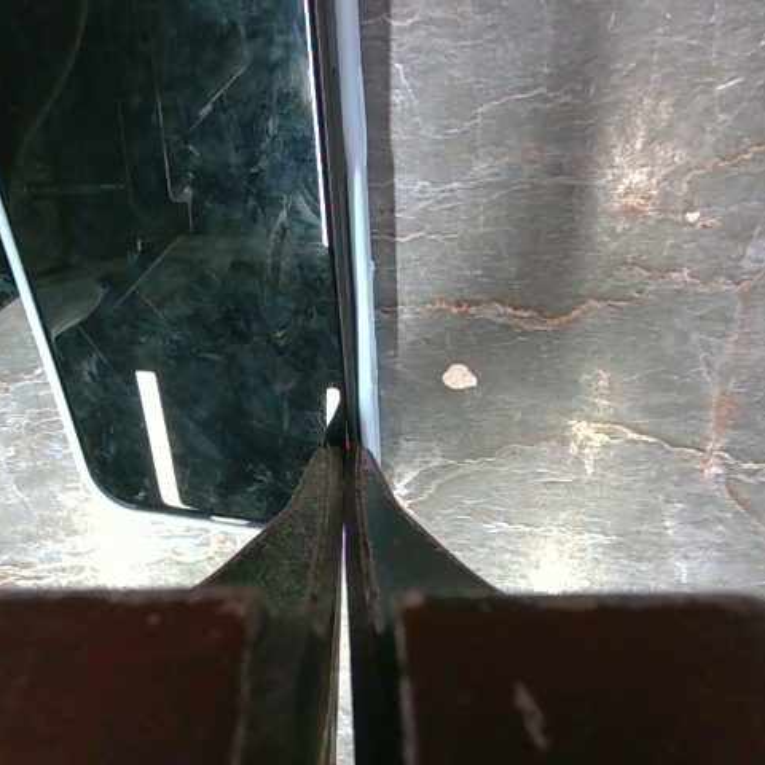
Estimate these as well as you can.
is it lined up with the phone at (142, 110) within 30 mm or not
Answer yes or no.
no
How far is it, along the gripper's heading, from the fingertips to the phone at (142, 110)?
Looks like 0.036 m.
